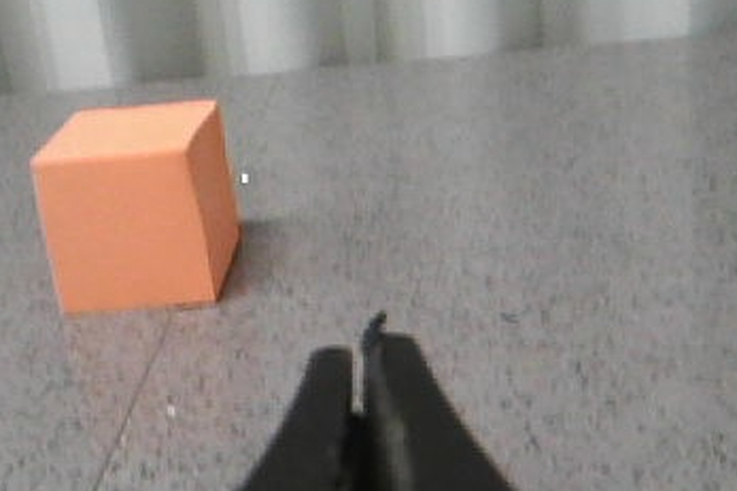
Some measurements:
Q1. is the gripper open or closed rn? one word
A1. Closed

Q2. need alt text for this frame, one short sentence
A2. An orange cube sits on a speckled grey surface in front of a dark gripper.

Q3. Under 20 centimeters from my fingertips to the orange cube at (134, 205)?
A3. No.

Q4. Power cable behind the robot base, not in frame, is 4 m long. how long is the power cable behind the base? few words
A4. 4 m

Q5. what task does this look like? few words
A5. Probably picking up the orange cube

